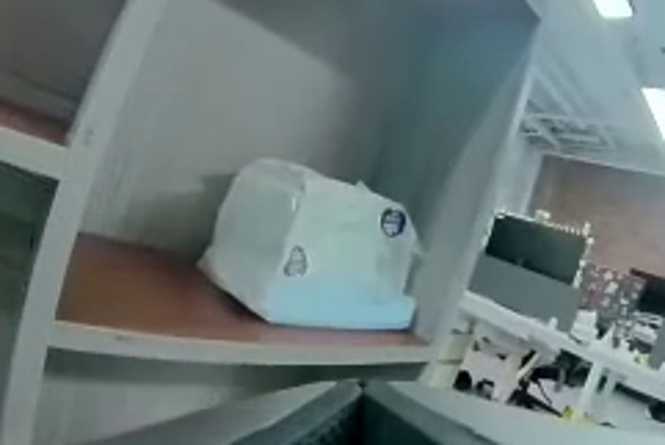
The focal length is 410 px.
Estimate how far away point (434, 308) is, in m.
0.305
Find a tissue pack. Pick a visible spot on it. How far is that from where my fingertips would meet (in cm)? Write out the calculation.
Where the fingertips would meet: pixel (397, 356), depth: about 11.0 cm
Tissue pack: pixel (307, 244), depth: about 24.9 cm
Forward = object depth - fingertip depth = 24.9 - 11.0 = 13.9 cm
Right of the fingertips: about -4.5 cm
Down from the fingertips: about -0.5 cm
Total distance = sqrt(forward^2 + right^2 + down^2) = sqrt(13.9^2 + (-4.5)^2 + (-0.5)^2) = 14.6 cm
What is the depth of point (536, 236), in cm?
237.4
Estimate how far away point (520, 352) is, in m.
2.392
